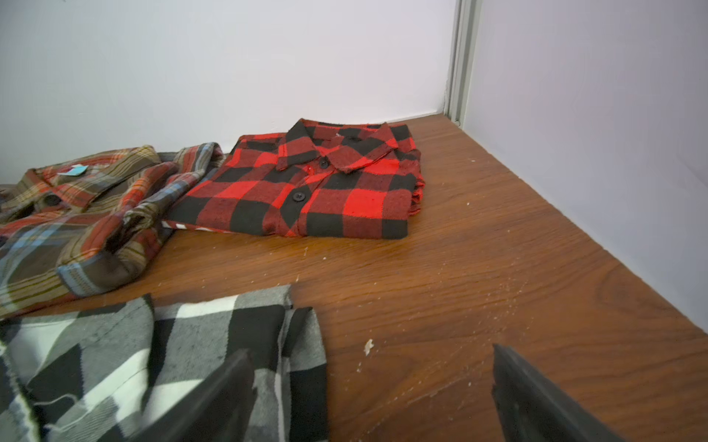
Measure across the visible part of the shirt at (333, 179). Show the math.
Physical size ≈ 30.8 cm
Edges: (214, 173), (423, 184)
Size in pixels = √((423 − 214)² + (184 − 173)²) = 209 px
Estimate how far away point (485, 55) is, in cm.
39.5
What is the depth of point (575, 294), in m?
0.211
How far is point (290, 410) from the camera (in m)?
0.164
